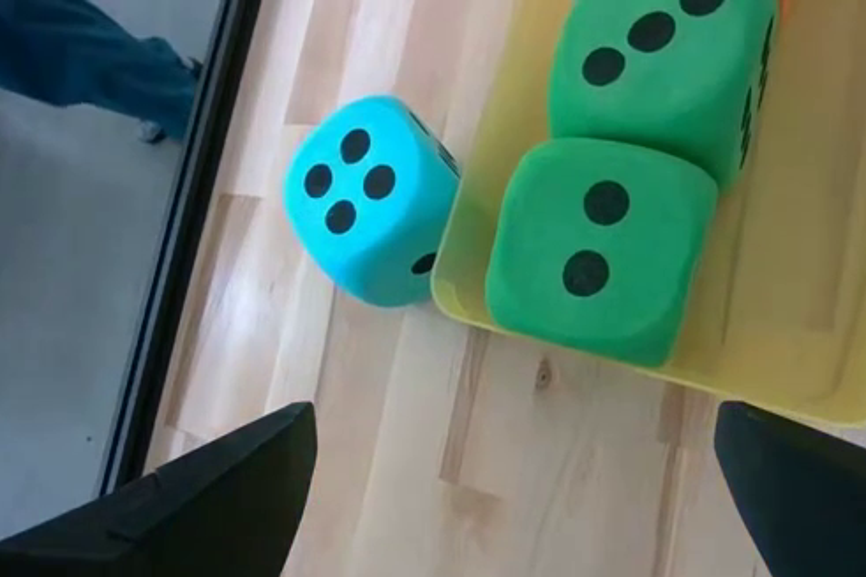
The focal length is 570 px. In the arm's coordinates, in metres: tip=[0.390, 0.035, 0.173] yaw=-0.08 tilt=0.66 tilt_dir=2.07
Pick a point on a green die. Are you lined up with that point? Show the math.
Green die: at (609, 205)
Where the gripper would land if it went straight down: (639, 428)
Gap right in the picture ≈ 0.005 m (measured in the arm's xy plane; from this camera angle, the point appears left of the landing spot)
Gap up in the picture ≈ 0.081 m
Picture right, in the arm's axes = (cos(yaw), sin(yaw)) = (cos(-0.08), sin(-0.08)) = (0.997, -0.080)
Picture up, in the arm's axes = (-sin(yaw), cos(yaw)) = (0.080, 0.997)
Move = gap right * picture right + gap up * picture up = 0.005 * (0.997, -0.080) + 0.081 * (0.080, 0.997) = (0.011, 0.080) m
Goal = tip + move = (0.390, 0.035) + (0.011, 0.080) = (0.401, 0.115) m
Distance to move = sqrt(0.011^2 + 0.080^2) = 0.081 m
Lined up (within 0.02 m)? 0.081 >= 0.02, so no
